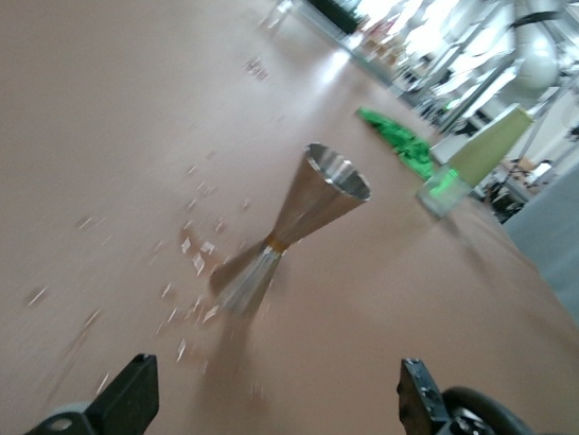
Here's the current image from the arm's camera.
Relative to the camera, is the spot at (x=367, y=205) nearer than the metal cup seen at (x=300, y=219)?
no
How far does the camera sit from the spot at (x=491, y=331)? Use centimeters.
The depth is 52.7 centimeters.
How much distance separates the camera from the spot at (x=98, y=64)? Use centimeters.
Roughly 40.3 centimeters.
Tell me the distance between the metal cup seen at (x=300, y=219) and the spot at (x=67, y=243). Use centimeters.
The distance is about 13.3 centimeters.
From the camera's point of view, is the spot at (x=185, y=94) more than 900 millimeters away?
no
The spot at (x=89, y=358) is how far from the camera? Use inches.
It's roughly 7.8 inches from the lens.
